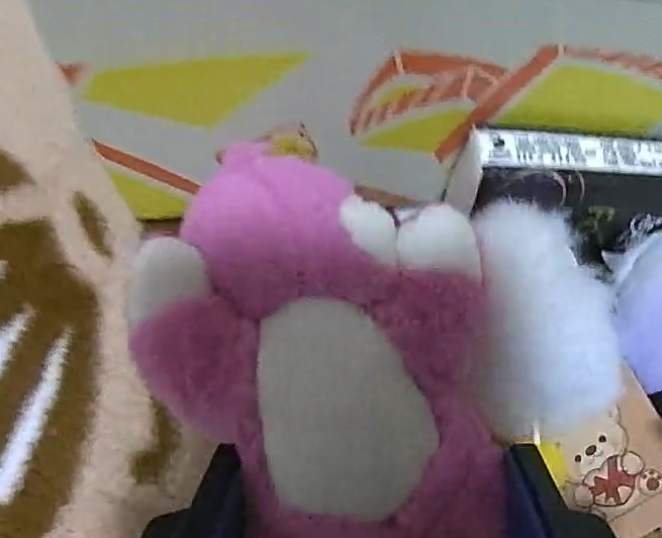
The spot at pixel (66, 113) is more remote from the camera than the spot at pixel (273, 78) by 3 inches.
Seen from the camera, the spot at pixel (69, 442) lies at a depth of 7 inches.
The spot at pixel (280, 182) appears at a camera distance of 5 inches.
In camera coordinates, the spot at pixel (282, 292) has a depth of 5 inches.
